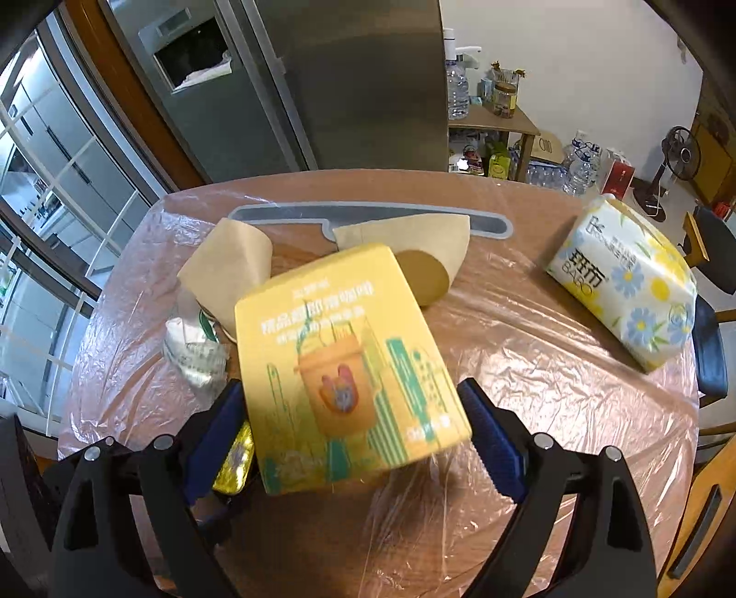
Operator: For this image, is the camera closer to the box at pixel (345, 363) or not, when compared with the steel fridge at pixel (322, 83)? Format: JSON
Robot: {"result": true}
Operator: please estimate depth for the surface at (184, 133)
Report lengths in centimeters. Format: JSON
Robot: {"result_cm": 71.9}
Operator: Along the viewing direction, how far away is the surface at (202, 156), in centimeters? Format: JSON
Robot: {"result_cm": 82.2}
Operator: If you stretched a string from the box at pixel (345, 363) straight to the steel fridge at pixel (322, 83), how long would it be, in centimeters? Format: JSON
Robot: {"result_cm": 80.0}
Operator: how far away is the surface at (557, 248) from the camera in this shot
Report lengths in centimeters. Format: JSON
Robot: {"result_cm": 17.9}
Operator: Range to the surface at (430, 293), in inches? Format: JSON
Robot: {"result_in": 6.4}
